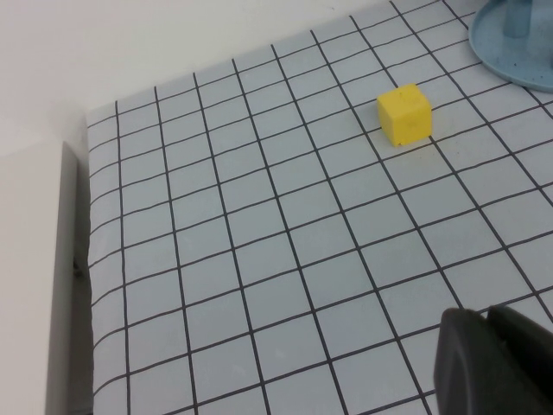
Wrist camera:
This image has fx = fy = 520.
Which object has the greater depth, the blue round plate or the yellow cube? the blue round plate
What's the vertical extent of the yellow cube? ~3.9cm
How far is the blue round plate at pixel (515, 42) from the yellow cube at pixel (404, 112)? ~17.3cm
